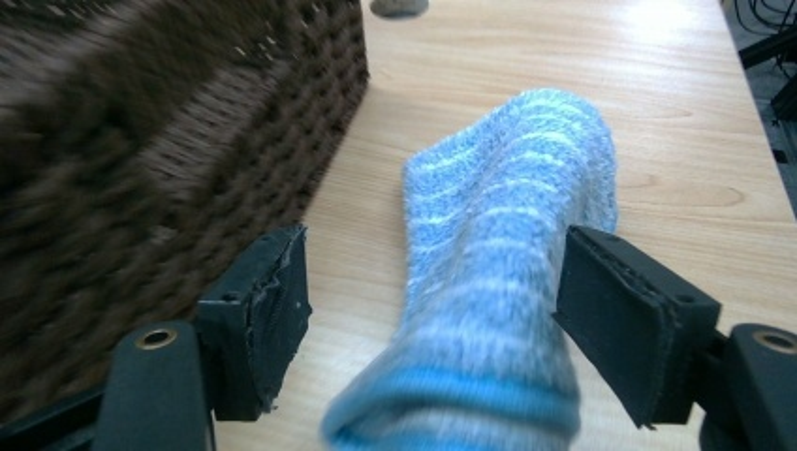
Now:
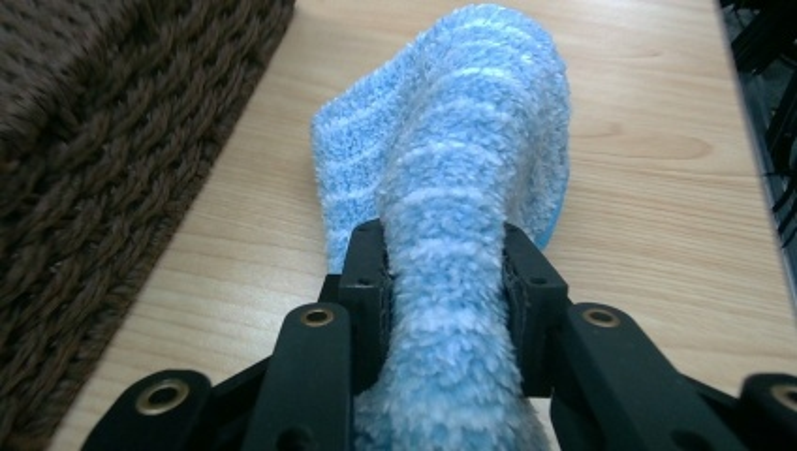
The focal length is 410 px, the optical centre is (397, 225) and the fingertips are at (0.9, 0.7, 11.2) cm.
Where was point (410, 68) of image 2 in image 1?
[487, 133]
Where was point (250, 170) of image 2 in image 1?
[335, 217]
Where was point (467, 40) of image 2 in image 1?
[532, 114]
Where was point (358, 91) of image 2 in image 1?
[444, 145]
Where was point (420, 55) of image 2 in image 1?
[495, 124]
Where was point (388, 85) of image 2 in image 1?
[468, 144]
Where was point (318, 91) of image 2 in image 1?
[389, 151]
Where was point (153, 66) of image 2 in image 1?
[275, 137]
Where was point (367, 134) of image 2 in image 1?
[448, 178]
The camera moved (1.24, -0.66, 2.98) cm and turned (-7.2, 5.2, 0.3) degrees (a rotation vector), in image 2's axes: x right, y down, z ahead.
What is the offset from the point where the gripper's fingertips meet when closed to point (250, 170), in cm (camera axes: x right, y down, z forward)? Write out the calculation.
Match in image 1: (335, 217)
Lens distortion: small
Without the rotation = (335, 217) rotated by (7.2, -5.2, -0.3) degrees = (295, 165)
Shift in x = 295 - 250 = 45 px
Pixels from centre = 295 - 397 = -102 px
Depth = (focal length * move right - pixels from centre * move ahead) / shift = (410 * 1.24 - (-102) * 2.98) / 45 = (508.4 - (-303.96)) / 45 = 812.36 / 45 = 18.1 cm
Right of the camera = (x - centre x) * depth / focal length = (250 - 397) * 18.1 / 410 = -6.5 cm
Down from the camera = (y - centre y) * depth / focal length = (170 - 225) * 18.1 / 410 = -2.4 cm
From the fingertips = (right, down, depth) - fingertips = (-6.5, -2.4, 18.1) - (0.9, 0.7, 11.2) = (-7.4, -3.1, 6.9) cm
Would the fingertips close on that exact spot? no
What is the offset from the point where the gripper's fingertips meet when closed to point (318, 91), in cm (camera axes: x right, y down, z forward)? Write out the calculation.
Match in image 1: (389, 151)
Lens distortion: small
Without the rotation = (389, 151) rotated by (7.2, -5.2, -0.3) degrees = (350, 96)
Shift in x = 350 - 318 = 32 px
Pixels from centre = 350 - 397 = -47 px
Depth = (focal length * move right - pixels from centre * move ahead) / shift = (410 * 1.24 - (-47) * 2.98) / 32 = (508.4 - (-140.06)) / 32 = 648.46 / 32 = 20.3 cm
Right of the camera = (x - centre x) * depth / focal length = (318 - 397) * 20.3 / 410 = -3.9 cm
Down from the camera = (y - centre y) * depth / focal length = (91 - 225) * 20.3 / 410 = -6.6 cm
From the fingertips = (right, down, depth) - fingertips = (-3.9, -6.6, 20.3) - (0.9, 0.7, 11.2) = (-4.8, -7.3, 9.1) cm
Would the fingertips close on that exact spot? no
